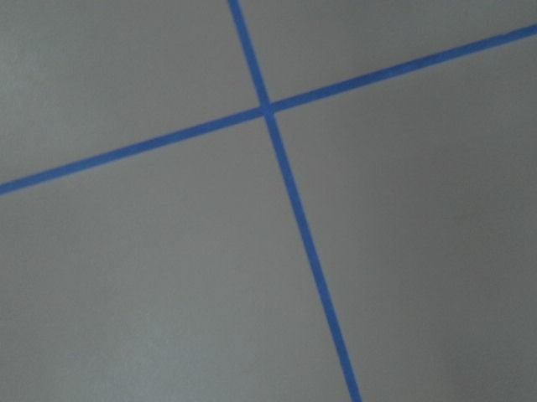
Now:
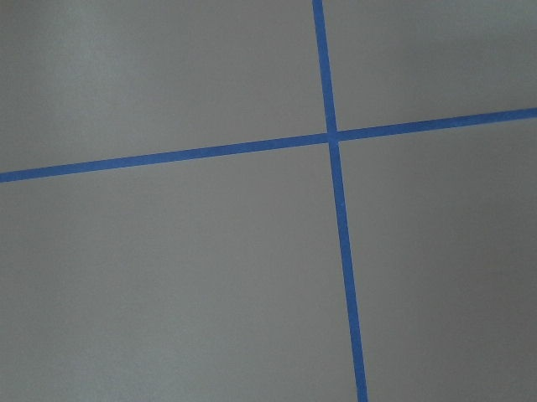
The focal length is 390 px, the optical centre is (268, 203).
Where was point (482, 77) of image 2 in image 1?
[411, 20]
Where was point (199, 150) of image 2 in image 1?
[128, 148]
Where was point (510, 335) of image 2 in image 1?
[478, 279]
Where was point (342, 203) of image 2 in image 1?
[289, 178]
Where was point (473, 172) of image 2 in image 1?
[417, 122]
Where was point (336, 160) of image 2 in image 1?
[274, 133]
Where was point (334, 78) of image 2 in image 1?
[257, 46]
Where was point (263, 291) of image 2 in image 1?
[225, 282]
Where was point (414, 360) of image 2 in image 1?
[388, 321]
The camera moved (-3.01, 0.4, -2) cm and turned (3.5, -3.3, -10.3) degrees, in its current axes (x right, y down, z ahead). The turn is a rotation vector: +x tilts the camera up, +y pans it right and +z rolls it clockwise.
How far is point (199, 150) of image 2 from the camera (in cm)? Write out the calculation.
Same point in image 1: (128, 148)
Lens distortion: small
With the camera's turn undone = (128, 148) rotated by (-3.5, 3.3, 10.3) degrees = (163, 151)
Parallax in x = 163 - 199 = -36 px
Pixels from centre = 163 - 268 = -105 px
Depth = (focal length · move right - pixels from centre · move ahead) / parallax = (390 · (-3.01) - (-105) · (-2)) / (-36) = (-1173.9 - 210) / (-36) = -1383.9 / (-36) = 38.4 cm
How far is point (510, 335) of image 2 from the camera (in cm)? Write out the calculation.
Same point in image 1: (478, 279)
Lens distortion: small
With the camera's turn undone = (478, 279) rotated by (-3.5, 3.3, 10.3) degrees = (491, 347)
Parallax in x = 491 - 510 = -19 px
Pixels from centre = 491 - 268 = 223 px
Depth = (focal length · move right - pixels from centre · move ahead) / parallax = (390 · (-3.01) - 223 · (-2)) / (-19) = (-1173.9 - (-446)) / (-19) = -727.9 / (-19) = 38.3 cm
